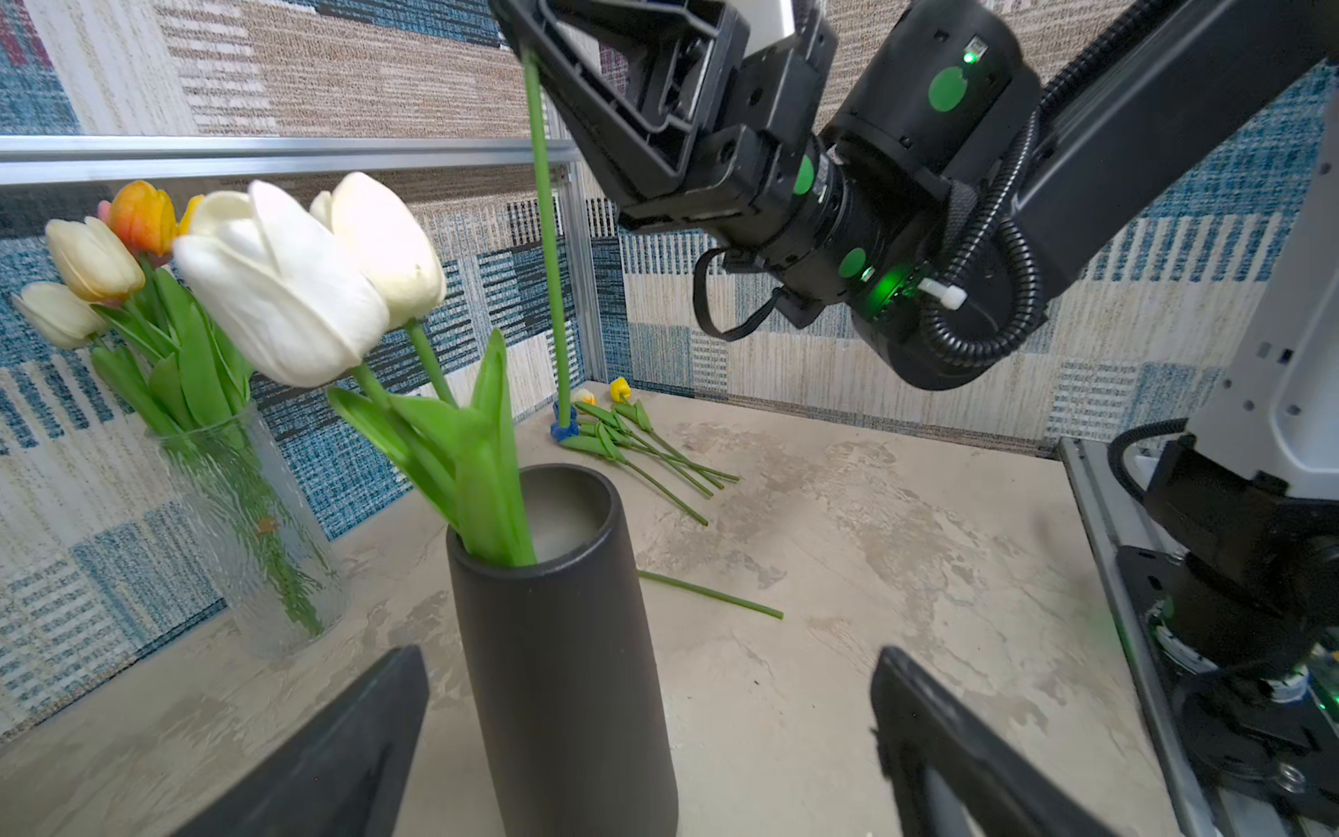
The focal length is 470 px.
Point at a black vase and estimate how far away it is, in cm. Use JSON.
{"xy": [555, 635], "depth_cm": 17.3}
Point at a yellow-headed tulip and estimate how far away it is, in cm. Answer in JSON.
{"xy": [141, 219], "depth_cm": 32.0}
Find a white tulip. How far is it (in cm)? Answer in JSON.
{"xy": [272, 274], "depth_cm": 10.6}
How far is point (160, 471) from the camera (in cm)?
44.8
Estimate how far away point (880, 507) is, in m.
0.507
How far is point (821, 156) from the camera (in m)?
0.206
